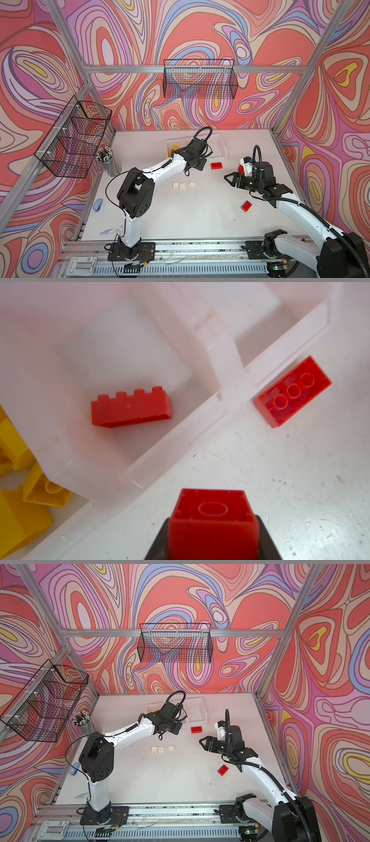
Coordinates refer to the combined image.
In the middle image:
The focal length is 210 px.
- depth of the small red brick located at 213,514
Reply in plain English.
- 0.084 m, roughly.
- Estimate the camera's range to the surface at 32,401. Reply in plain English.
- I'd say 0.141 m.
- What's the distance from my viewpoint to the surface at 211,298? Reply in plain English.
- 0.216 m or so.
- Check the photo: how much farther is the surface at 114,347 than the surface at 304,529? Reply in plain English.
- Looks like 0.034 m.
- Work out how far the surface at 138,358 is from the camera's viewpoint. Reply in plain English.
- Depth: 0.217 m.
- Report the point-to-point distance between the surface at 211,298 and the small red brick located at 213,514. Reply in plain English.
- Around 0.207 m, point to point.
